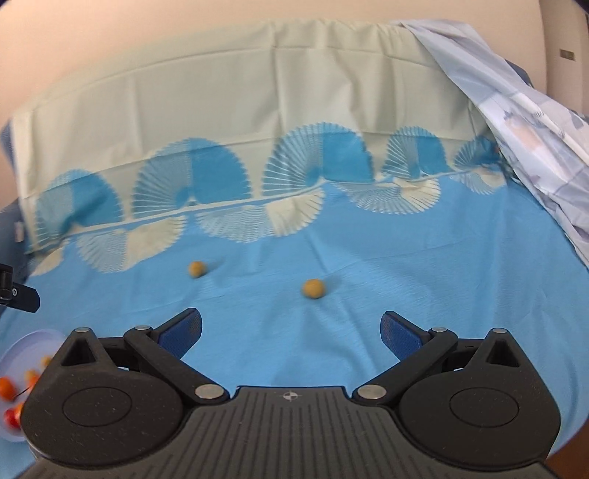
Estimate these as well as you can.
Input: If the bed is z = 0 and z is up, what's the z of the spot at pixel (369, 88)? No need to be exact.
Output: 0.22 m
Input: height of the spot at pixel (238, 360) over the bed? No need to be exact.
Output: 0.00 m
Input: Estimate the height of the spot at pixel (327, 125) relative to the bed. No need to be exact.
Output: 0.13 m
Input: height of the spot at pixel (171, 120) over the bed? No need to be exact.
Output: 0.20 m
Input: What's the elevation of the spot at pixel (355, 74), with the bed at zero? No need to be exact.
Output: 0.25 m
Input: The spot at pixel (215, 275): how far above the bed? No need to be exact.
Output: 0.00 m
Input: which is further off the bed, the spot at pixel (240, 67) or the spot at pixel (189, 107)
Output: The spot at pixel (240, 67)
